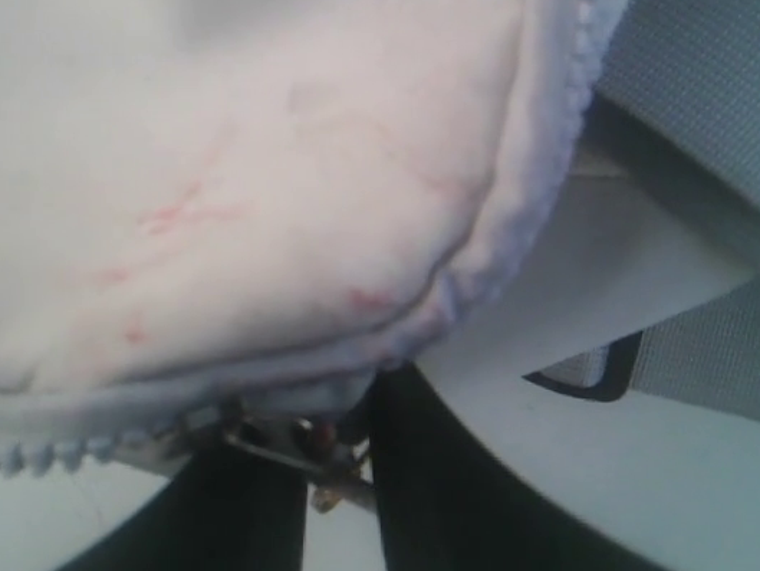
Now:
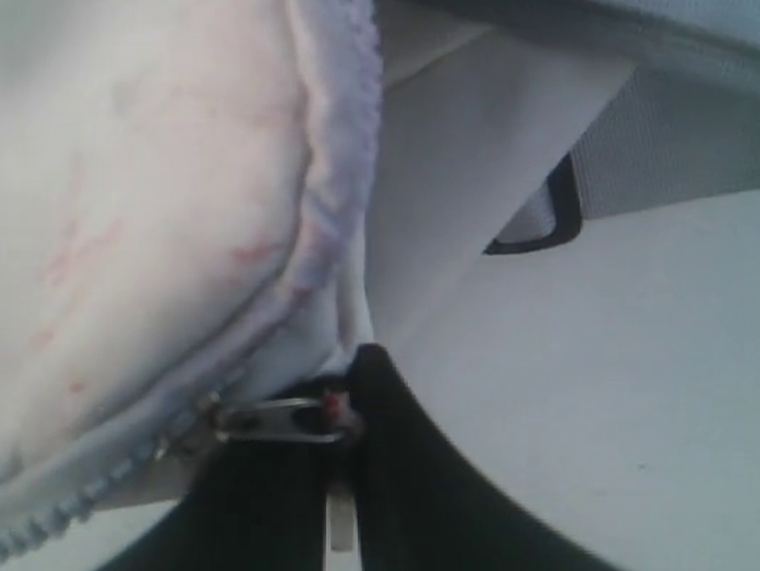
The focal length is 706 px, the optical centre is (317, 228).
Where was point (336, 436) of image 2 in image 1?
on the gripper
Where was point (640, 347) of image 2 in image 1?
[680, 562]
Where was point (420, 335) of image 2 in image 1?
hidden
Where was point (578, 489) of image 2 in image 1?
out of view
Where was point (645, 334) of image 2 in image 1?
[692, 552]
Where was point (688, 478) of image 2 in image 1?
out of view
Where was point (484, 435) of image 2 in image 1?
out of view
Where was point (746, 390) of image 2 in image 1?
out of view
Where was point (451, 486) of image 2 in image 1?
on the gripper
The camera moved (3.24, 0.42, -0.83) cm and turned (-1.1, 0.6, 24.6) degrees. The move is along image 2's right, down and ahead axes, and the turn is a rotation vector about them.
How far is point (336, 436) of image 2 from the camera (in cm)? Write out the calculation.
Match in image 1: it moves with the camera, so can't triangulate
Estimated depth ≈ 9.5 cm
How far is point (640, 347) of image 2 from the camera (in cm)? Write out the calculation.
Match in image 1: (680, 562)
Lens distortion: small
Without the rotation = (680, 562) rotated by (1.1, -0.6, -24.6) degrees = (770, 367)
Shift in x = 770 - 640 = 130 px
Pixels from centre = 770 - 317 = 453 px
Depth = (focal length * move right - pixels from centre * move ahead) / shift = (706 * 3.24 - 453 * (-0.83)) / 130 = (2287.44 - (-375.99)) / 130 = 2663.43 / 130 = 20.5 cm
